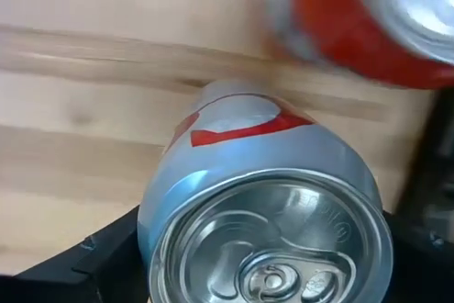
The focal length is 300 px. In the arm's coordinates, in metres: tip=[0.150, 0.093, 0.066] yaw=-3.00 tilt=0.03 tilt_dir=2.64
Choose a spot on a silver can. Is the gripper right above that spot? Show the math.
Silver can: at (264, 240)
Spot straight below the gripper: (257, 215)
Offset right in the picture ~ -0.003 m
Offset up in the picture ~ 0.015 m, after correcting for the viewing angle (in raw pixels, the point is below the landing spot)
Picture right, in the arm's axes = (cos(yaw), sin(yaw)) = (cos(-3.00), sin(-3.00)) = (-0.990, -0.141)
Picture up, in the arm's axes = (-sin(yaw), cos(yaw)) = (0.141, -0.990)
Move = offset right * picture right + offset up * picture up = -0.003 * (-0.990, -0.141) + 0.015 * (0.141, -0.990) = (0.005, -0.014) m
New position = tip + move = (0.150, 0.093) + (0.005, -0.014) = (0.155, 0.079) m
Length of the move = sqrt(0.005**2 + (-0.014)**2) = 0.015 m
Lined up (within 0.02 m)? 0.015 < 0.02, so yes
